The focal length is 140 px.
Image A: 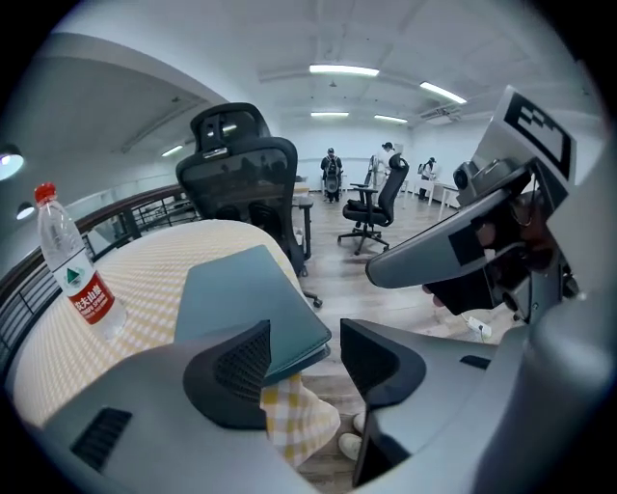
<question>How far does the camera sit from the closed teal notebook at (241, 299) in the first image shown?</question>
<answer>Roughly 15.9 centimeters</answer>
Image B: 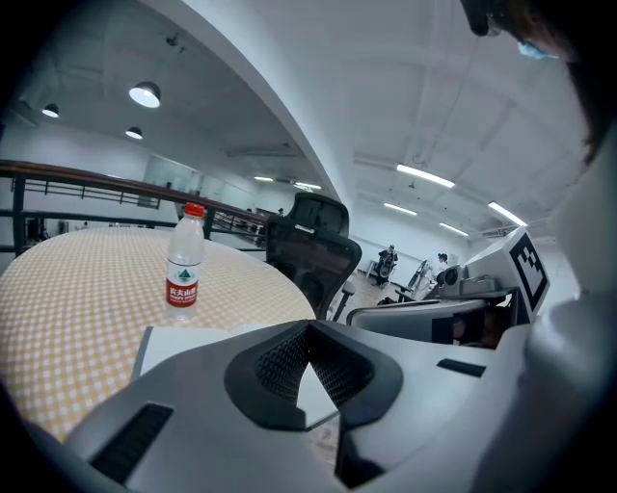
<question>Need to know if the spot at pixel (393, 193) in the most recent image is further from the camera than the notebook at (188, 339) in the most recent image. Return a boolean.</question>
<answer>True</answer>
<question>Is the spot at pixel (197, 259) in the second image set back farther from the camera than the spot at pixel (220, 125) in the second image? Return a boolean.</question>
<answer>False</answer>
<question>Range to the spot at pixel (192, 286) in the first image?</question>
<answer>Roughly 17.8 centimeters</answer>
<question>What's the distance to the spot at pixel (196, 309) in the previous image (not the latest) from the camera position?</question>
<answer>Roughly 14.3 centimeters</answer>
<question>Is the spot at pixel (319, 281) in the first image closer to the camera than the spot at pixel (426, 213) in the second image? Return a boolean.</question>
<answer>True</answer>
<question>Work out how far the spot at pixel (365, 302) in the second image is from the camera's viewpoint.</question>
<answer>Roughly 267.6 centimeters</answer>
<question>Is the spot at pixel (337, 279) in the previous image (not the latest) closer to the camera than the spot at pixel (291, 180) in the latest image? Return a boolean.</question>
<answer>True</answer>
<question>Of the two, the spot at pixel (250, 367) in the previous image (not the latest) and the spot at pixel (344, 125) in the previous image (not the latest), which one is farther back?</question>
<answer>The spot at pixel (344, 125) in the previous image (not the latest)</answer>
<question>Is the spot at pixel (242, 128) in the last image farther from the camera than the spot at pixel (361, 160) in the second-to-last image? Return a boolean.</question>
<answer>False</answer>
